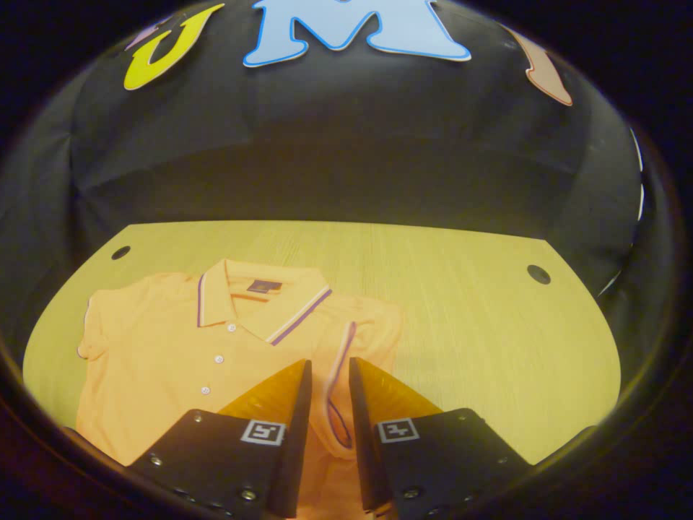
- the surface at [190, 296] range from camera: 24.4 cm.
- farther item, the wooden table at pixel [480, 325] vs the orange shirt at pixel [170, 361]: The wooden table.
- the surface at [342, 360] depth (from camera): 19.3 cm.
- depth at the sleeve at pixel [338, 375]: 17.6 cm.
